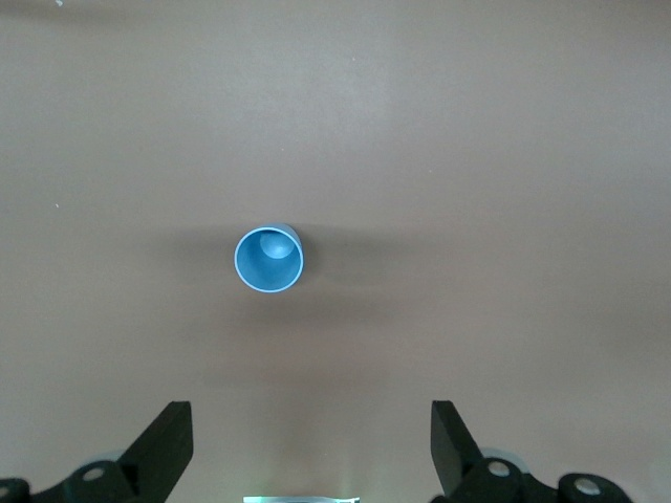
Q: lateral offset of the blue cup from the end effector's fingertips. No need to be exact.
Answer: left: 9 cm
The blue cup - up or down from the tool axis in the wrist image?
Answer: up
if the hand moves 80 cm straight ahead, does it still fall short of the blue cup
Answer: no
